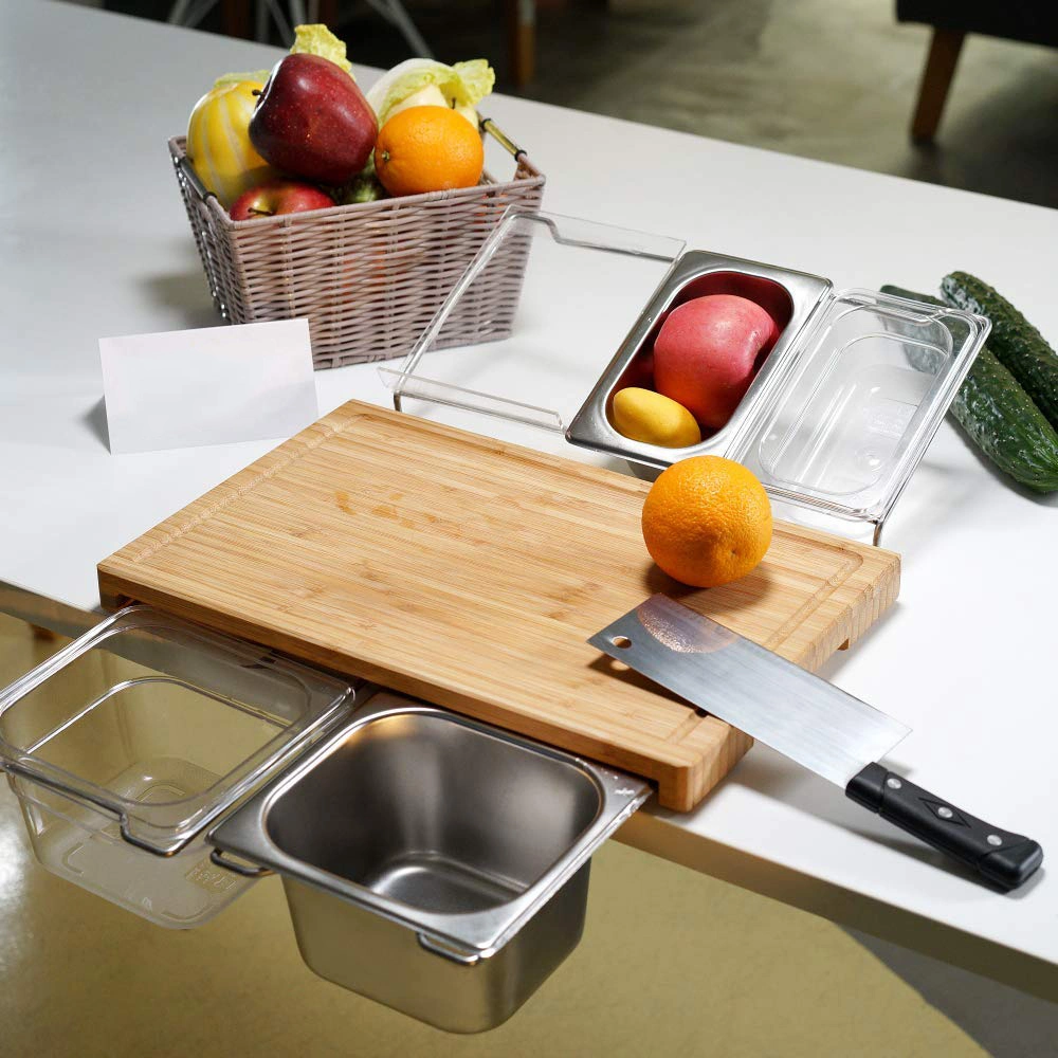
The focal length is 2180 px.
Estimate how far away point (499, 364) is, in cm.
157.8
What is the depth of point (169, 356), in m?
1.464
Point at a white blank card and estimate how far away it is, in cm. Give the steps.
Pixel: (207, 385)
Edge pixels: (106, 398), (311, 375)
Apparent span = sqrt((311 - 106)^2 + (398 - 375)^2) = 206 px
Real span ≈ 14.0 cm
Depth = focal length * real span / apparent span = 2180 * 14.0 / 206 = 148.2 cm
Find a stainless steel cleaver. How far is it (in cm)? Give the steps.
Pixel: (807, 728)
Edge pixels: (626, 614), (1033, 871)
Apparent span = sqrt((1033 - 626)^2 + (871 - 614)^2) = 481 px
Real span ≈ 26.3 cm
Depth = focal length * real span / apparent span = 2180 * 26.3 / 481 = 119.2 cm
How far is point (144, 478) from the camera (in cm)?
146.0
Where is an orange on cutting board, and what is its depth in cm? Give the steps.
Pixel: (707, 521)
Edge pixels: (705, 587), (709, 456)
Apparent span = sqrt((709 - 705)^2 + (587 - 456)^2) = 131 px
Real span ≈ 7.6 cm
Depth = focal length * real span / apparent span = 2180 * 7.6 / 131 = 126.5 cm
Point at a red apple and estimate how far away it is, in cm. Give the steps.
Pixel: (711, 354)
Edge pixels: (682, 404), (745, 297)
Apparent span = sqrt((745 - 682)^2 + (404 - 297)^2) = 124 px
Real span ≈ 8.1 cm
Depth = focal length * real span / apparent span = 2180 * 8.1 / 124 = 142.4 cm
